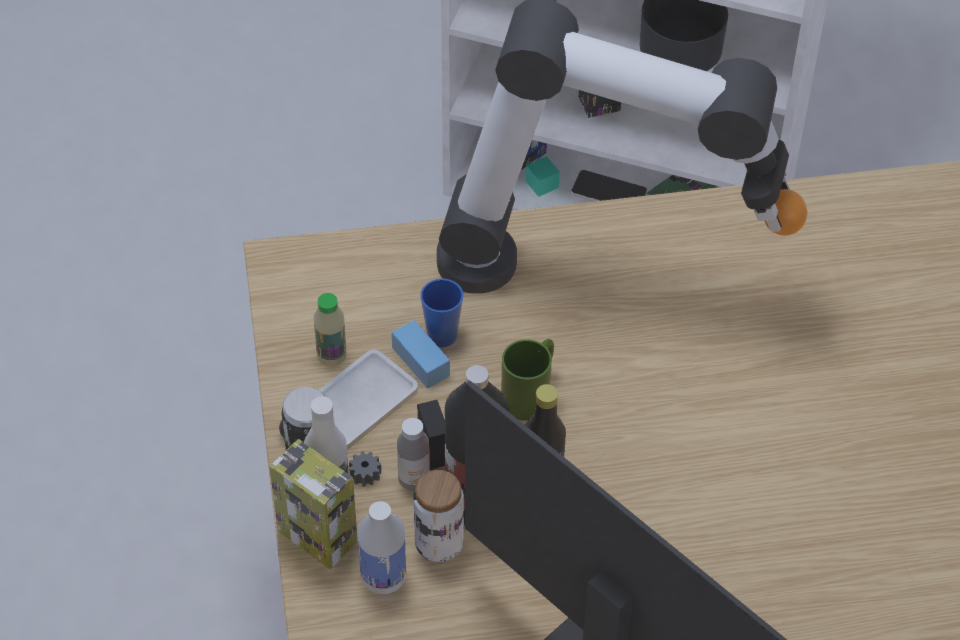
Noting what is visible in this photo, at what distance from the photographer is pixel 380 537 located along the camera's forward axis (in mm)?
2856

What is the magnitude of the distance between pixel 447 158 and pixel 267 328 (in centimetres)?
134.0

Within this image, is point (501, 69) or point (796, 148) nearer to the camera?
point (501, 69)

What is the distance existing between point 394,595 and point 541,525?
334 mm

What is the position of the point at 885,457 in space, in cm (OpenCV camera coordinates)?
(60.1, 20.4, 310.5)

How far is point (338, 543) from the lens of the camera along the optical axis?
9.689 feet

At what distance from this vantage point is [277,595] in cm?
398.1

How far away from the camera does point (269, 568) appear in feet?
13.180

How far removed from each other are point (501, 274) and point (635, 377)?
27.0cm

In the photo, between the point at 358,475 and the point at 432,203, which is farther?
the point at 432,203

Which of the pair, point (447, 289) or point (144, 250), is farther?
point (144, 250)

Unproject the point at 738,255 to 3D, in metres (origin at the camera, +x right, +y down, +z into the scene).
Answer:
(0.412, -0.103, 3.342)

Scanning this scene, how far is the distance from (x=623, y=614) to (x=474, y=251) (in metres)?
0.772

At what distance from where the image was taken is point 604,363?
320.8 centimetres

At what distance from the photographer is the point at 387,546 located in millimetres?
2863

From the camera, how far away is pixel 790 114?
13.379ft

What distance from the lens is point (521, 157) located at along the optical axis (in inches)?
121.15

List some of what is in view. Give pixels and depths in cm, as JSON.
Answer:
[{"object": "jar", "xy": [438, 515], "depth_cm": 288.9}, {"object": "gear", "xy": [365, 468], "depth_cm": 305.7}]
